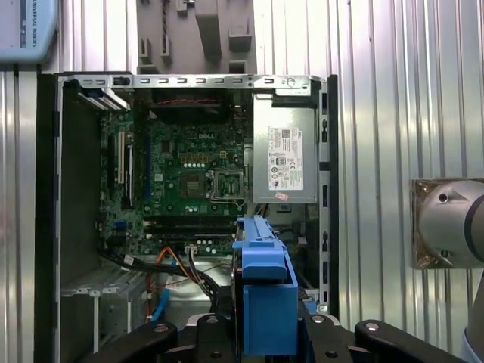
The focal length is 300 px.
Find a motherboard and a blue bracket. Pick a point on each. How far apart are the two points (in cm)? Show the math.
Motherboard: at (174, 178), depth ≈ 50.8 cm
Blue bracket: at (269, 302), depth ≈ 11.7 cm
Gap in the image plane ≈ 13.5 cm
Depth gap = 50.8 - 11.7 = 39.1 cm
Straight-line distance = √(gap in the image plane² + depth gap²) = √(13.5² + 39.1²) = 41.4 cm
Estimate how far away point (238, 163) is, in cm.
50.9
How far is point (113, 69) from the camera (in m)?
0.532
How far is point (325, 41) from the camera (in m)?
0.540
